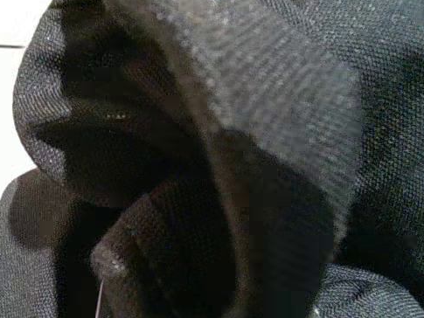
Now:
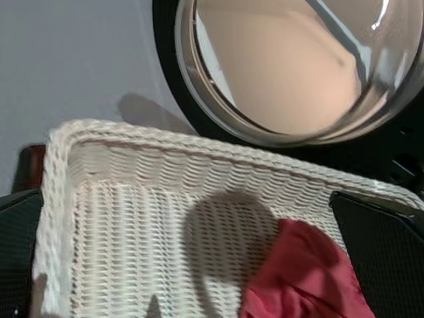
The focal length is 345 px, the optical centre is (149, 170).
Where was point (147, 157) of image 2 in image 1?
out of view
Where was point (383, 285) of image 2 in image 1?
on the gripper
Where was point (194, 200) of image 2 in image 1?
out of view
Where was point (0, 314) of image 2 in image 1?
on the gripper
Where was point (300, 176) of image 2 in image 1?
out of view
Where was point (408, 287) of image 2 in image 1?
on the gripper
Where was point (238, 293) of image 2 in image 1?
out of view
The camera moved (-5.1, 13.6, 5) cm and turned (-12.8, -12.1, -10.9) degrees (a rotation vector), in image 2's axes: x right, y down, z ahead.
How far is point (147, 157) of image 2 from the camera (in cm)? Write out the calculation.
Match in image 1: out of view, so can't triangulate
Depth ≈ 25.9 cm
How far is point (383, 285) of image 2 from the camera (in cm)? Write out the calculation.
Match in image 1: it moves with the camera, so can't triangulate
Depth ≈ 8.9 cm
